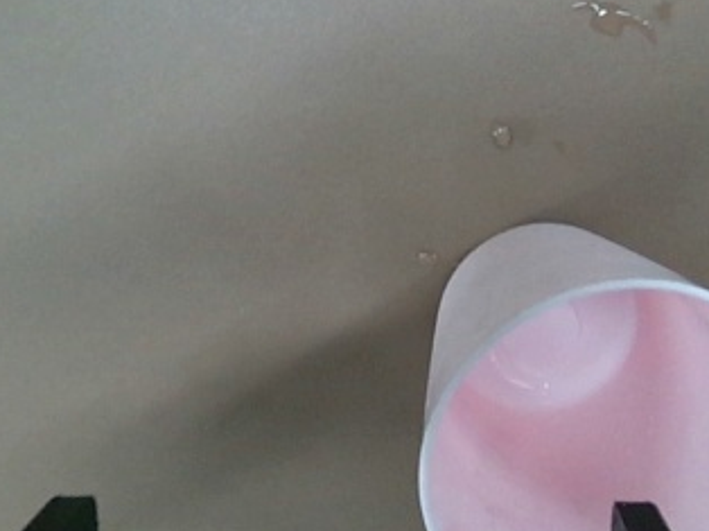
Query: camera to point 163,355 distance pls
(Unit: metres) No need to be exact. Return JSON.
Result: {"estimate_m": 0.25}
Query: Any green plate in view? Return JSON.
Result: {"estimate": false}
Query: Let me check the distance from point 283,301 to point 416,265. (Unit: metres) No need to be exact. Return JSON.
Result: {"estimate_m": 0.04}
Query: Where in the image do you see the scale, and how far from the camera (in metres)? Return JSON.
Result: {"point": null, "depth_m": null}
Query: Find the cup. Give the pixel, then the depth in metres. Return JSON.
Result: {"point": [615, 425], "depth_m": 0.23}
